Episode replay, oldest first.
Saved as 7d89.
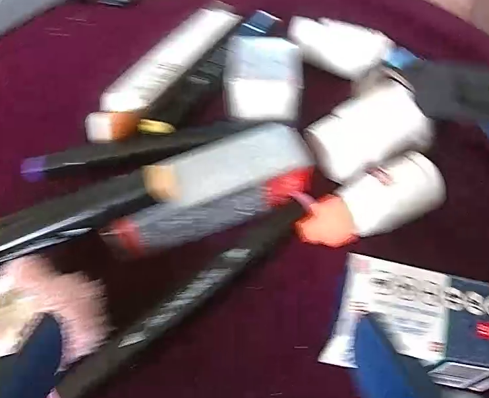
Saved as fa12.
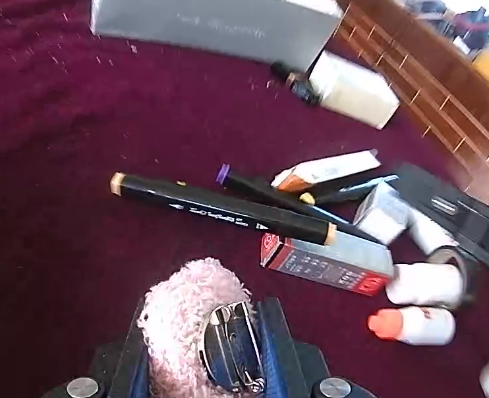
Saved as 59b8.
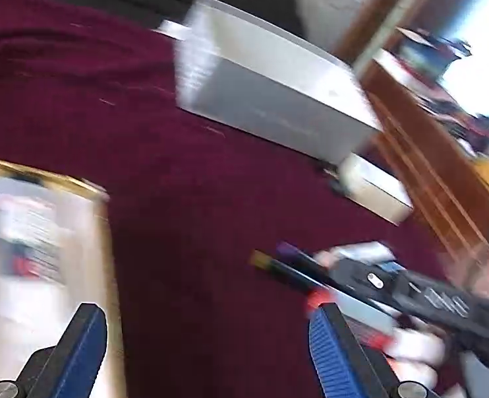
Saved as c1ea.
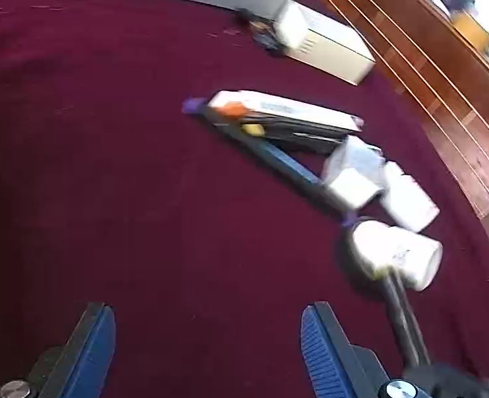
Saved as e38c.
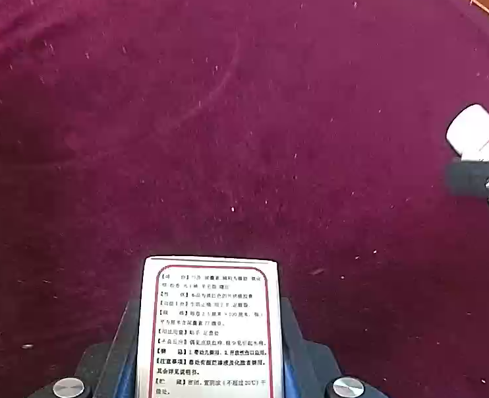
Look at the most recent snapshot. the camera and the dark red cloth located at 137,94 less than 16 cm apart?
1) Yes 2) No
2) No
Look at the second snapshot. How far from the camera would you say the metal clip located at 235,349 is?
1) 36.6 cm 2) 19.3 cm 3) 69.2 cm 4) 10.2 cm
4) 10.2 cm
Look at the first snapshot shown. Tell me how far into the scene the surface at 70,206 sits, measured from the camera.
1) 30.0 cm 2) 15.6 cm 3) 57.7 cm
2) 15.6 cm
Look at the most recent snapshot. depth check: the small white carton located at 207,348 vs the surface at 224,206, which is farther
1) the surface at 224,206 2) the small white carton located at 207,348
1) the surface at 224,206
